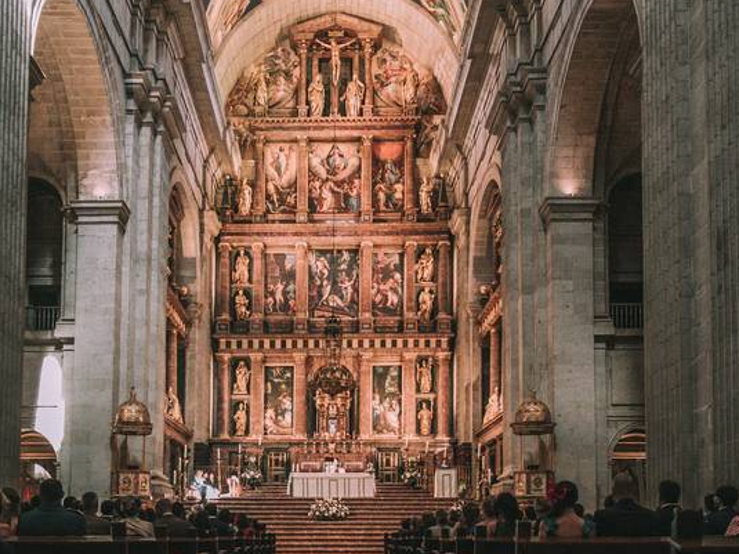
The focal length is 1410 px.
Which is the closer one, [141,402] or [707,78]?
[707,78]

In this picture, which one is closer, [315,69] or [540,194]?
[540,194]

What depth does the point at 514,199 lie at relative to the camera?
24.8m

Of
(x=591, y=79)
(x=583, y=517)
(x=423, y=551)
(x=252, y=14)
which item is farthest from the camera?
(x=252, y=14)

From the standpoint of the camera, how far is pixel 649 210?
14927 mm

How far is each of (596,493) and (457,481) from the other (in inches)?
503

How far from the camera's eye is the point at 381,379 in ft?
125

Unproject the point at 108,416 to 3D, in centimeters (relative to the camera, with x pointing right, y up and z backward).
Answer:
(-415, -222, -2232)

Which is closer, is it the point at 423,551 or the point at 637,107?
the point at 423,551

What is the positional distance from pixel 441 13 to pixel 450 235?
6.54m

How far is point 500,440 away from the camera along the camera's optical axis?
93.8 feet

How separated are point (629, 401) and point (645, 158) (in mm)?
8274

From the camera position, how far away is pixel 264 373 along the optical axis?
38095mm

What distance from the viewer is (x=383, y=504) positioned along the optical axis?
105 ft

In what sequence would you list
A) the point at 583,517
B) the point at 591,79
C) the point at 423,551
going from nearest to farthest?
the point at 583,517 → the point at 423,551 → the point at 591,79

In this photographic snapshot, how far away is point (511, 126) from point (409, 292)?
14.2 m

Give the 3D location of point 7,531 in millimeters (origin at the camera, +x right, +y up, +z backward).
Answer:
(-2367, -1663, -9151)

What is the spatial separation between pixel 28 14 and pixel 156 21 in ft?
33.2

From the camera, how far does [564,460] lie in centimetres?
2228

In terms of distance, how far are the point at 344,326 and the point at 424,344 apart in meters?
2.23

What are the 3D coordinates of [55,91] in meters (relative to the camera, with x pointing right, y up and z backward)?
(-5.00, 2.95, -22.34)

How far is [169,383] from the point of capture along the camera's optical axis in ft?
102

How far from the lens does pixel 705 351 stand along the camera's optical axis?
12865 millimetres
